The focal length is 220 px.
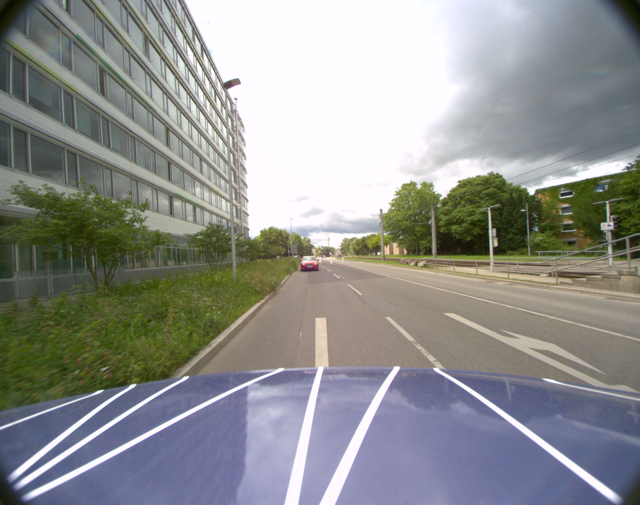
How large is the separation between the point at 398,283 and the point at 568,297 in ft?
20.7

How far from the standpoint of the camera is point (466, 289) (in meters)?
9.74

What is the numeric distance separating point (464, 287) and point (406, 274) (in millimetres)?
6440

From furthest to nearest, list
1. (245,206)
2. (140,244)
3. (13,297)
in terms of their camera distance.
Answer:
(245,206), (13,297), (140,244)

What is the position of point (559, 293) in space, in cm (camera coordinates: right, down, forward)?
(832, 133, 785)

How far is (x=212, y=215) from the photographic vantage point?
30658mm

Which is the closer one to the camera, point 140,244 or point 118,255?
point 118,255

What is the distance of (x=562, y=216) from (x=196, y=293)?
1852 inches

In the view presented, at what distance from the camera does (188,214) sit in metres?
23.9

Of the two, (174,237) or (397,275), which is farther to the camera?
(174,237)

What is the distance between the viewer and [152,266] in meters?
18.2

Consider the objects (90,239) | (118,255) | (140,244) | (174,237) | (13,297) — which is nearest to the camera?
(90,239)

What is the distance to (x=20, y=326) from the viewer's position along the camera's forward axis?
4.07 metres

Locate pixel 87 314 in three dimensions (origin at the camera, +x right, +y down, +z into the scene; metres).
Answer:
(-4.29, 1.09, 4.13)

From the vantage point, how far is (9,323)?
4.48 m

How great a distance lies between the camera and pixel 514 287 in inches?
374

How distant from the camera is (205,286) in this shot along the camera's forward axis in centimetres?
806

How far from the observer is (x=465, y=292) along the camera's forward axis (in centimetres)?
915

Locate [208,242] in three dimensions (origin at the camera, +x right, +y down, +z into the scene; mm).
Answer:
(-7143, -772, 14177)

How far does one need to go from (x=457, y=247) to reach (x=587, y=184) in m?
25.9

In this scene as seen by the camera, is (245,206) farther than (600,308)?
Yes

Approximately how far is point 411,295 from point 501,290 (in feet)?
13.5

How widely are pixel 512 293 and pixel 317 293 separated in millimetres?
7772
